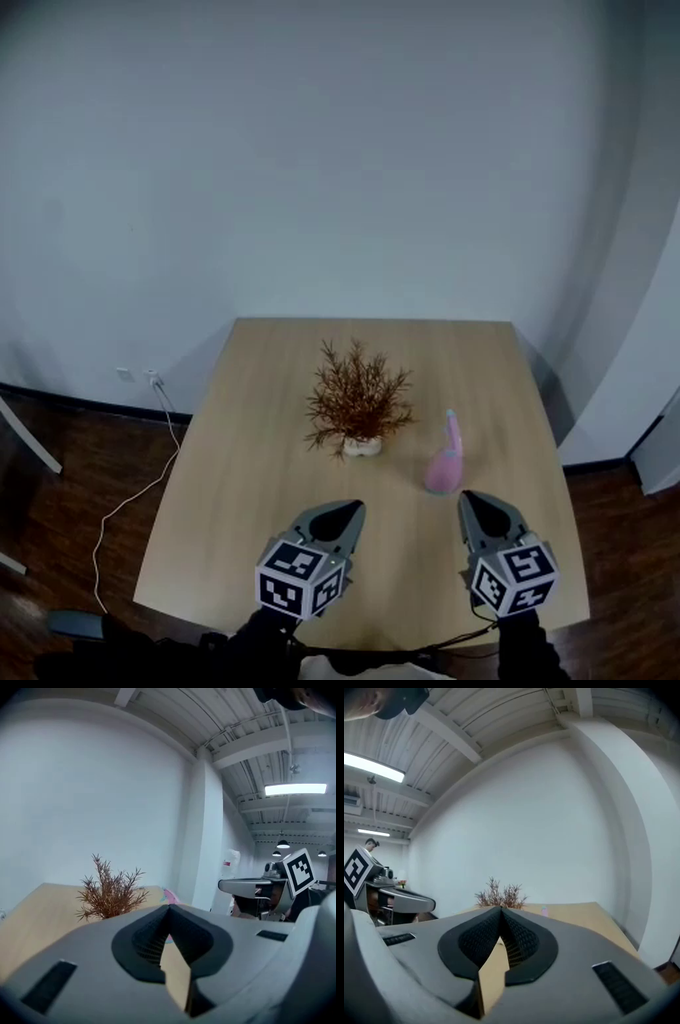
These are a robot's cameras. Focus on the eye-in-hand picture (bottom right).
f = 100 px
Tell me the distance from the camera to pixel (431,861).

By my estimate, pixel (431,861) is 1917 mm from the camera.

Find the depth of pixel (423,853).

Pixel (423,853) is at a depth of 2191 mm.

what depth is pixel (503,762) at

The scene depth at pixel (503,762) is 1177 mm.

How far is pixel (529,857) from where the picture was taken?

The range from the camera to pixel (529,857) is 932 mm.

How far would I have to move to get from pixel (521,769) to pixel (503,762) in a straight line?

A string stretched from pixel (521,769) to pixel (503,762) would measure 451 mm.

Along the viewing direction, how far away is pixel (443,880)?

In camera coordinates, pixel (443,880) has a depth of 1602 mm.

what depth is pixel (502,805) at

Pixel (502,805) appears at a camera distance of 1113 mm.

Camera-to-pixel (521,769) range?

From the lens, pixel (521,769) is about 1022 mm away.

